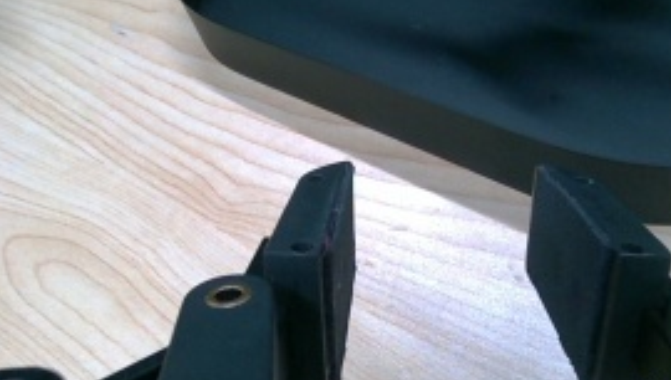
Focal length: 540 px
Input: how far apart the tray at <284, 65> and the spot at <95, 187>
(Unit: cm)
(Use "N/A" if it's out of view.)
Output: about 9.0 cm
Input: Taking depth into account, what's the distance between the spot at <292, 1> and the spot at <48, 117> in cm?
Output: about 12.5 cm
